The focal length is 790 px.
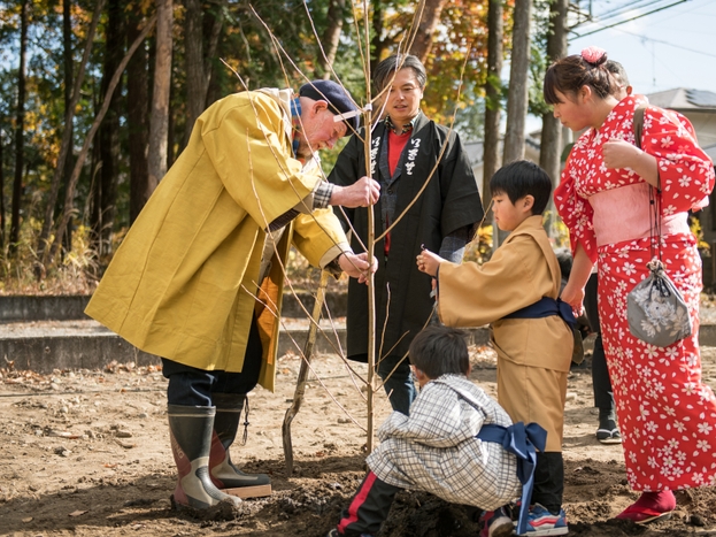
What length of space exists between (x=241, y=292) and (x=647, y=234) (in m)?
1.72

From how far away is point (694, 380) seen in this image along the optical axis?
118 inches

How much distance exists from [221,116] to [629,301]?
1.80 m

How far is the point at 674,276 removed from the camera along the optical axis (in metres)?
3.04

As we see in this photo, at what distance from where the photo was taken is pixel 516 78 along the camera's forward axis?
10.5 meters

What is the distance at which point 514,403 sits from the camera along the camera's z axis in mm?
3076

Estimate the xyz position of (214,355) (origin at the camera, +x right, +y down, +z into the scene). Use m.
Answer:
(-0.60, 0.37, 3.33)

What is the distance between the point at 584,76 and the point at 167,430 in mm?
3597

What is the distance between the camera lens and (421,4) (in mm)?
3172

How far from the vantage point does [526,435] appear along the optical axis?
286 cm

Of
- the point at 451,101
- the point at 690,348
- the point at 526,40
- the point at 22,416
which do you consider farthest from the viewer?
the point at 451,101

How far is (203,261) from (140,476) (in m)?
1.47

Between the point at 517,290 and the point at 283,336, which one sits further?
the point at 283,336

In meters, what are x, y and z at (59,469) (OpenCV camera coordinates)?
(-1.61, 1.09, 4.30)

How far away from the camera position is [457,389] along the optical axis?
110 inches

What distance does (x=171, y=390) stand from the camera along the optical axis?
336cm

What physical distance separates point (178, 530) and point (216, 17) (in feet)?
32.2

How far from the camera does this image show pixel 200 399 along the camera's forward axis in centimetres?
336

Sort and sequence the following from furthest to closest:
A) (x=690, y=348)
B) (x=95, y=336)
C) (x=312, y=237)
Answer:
(x=95, y=336), (x=312, y=237), (x=690, y=348)

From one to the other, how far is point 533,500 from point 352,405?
3312 millimetres

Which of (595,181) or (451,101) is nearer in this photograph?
(595,181)

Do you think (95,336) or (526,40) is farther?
(526,40)

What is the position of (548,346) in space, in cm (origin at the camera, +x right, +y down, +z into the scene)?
(74, 30, 308)
